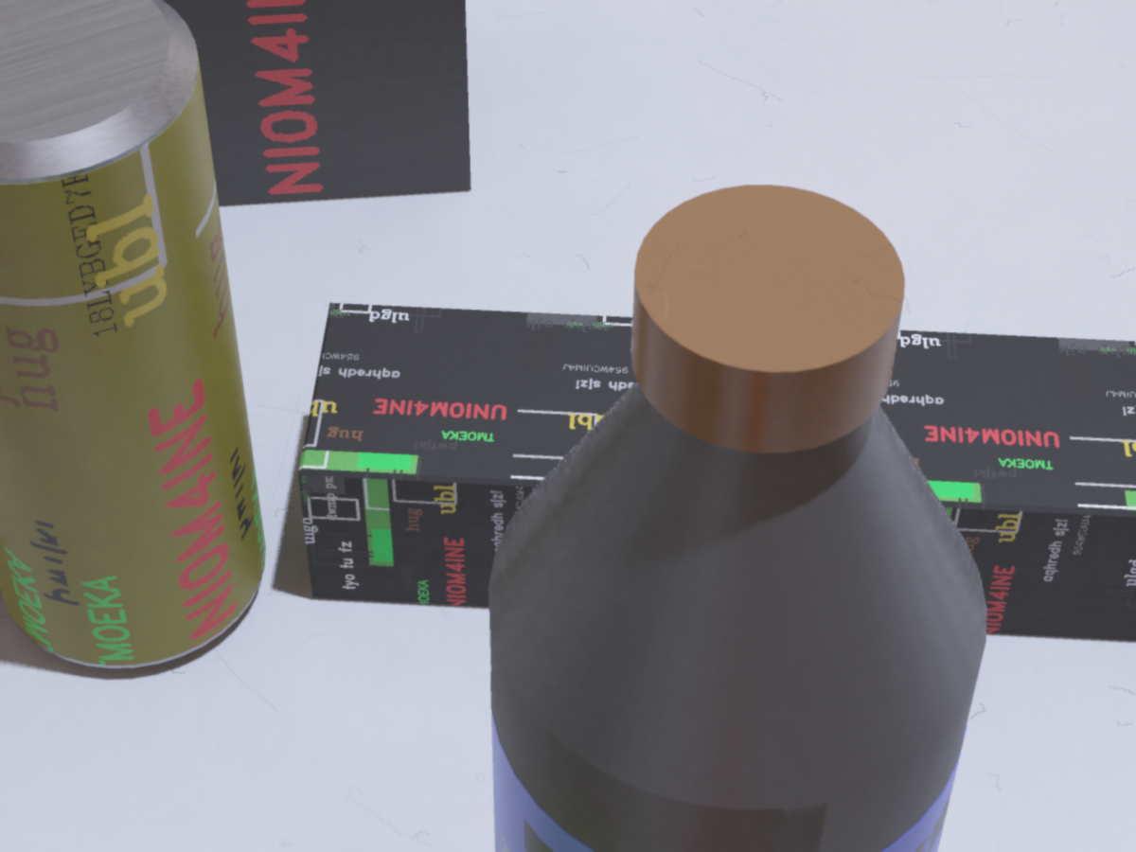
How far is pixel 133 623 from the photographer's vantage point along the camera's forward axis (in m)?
0.439

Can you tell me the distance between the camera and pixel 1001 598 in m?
0.452

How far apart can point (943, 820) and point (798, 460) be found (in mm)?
77

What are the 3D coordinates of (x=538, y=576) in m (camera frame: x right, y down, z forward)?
(-0.004, 0.019, 0.286)

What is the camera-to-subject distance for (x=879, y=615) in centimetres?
27.4

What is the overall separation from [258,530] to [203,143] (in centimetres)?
10.1

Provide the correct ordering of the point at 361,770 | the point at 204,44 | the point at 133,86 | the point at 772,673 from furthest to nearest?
the point at 204,44
the point at 361,770
the point at 133,86
the point at 772,673

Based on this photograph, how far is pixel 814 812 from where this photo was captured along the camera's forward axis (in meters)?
0.280

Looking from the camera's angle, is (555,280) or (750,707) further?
(555,280)

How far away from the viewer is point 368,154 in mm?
537

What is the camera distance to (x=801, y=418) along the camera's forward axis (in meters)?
0.252

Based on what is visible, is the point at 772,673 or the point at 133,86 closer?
the point at 772,673

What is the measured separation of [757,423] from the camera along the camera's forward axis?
25.2 cm

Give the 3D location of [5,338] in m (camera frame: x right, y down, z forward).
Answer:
(-0.093, -0.014, 0.382)

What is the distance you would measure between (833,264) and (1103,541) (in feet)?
0.650

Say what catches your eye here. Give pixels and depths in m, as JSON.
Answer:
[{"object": "bottle", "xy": [738, 567], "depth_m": 0.266}]

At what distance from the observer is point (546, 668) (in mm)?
284

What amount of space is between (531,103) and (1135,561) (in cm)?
20.4
